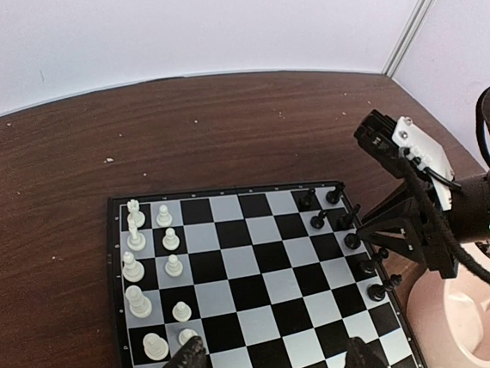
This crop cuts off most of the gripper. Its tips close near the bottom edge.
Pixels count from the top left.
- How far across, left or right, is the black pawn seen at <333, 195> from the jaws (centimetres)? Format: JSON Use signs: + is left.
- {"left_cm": -6.8}
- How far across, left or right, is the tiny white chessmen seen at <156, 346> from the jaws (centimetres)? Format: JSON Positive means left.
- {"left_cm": 9.3}
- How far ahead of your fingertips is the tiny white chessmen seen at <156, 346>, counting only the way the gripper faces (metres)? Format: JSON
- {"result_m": 0.065}
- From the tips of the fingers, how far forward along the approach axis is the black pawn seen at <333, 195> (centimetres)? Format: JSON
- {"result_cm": 25.5}
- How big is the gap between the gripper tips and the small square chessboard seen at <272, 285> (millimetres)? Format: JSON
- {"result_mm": 171}
